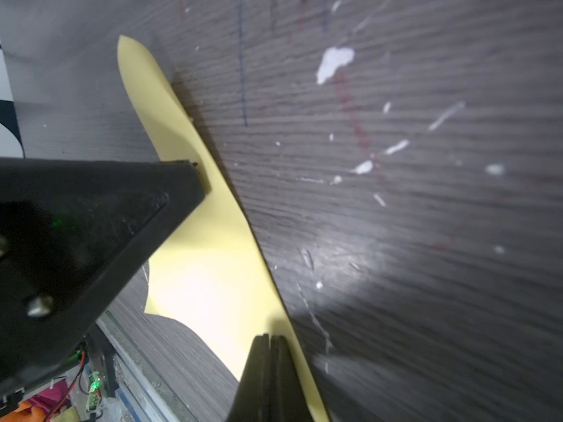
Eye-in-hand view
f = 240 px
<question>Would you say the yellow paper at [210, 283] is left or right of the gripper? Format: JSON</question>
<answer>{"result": "left"}</answer>
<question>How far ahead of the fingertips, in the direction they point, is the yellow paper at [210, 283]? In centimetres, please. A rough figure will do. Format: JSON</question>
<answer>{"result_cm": 3}</answer>
